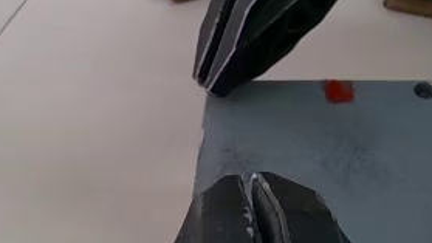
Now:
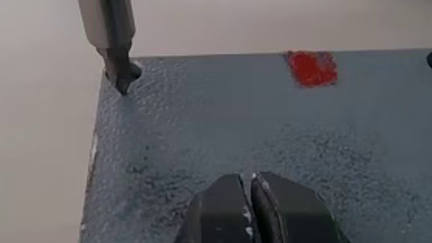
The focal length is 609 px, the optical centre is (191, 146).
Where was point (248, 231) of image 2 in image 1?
on the gripper
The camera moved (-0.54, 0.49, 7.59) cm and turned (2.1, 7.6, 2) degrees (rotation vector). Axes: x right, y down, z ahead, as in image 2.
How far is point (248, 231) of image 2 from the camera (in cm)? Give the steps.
Match in image 1: it moves with the camera, so can't triangulate
Depth by eye: about 8.3 cm
